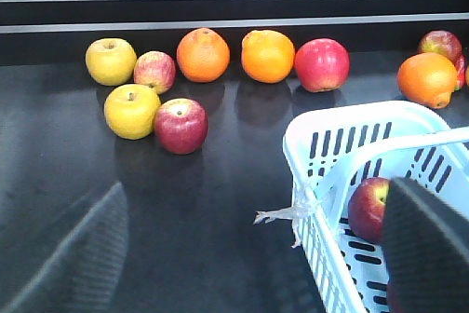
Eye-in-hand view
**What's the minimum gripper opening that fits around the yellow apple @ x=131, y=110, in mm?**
74mm.

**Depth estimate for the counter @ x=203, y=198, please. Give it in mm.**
618mm.

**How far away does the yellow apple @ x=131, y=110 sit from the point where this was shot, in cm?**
65.8cm.

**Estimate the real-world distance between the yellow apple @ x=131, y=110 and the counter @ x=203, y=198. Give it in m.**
0.164m.

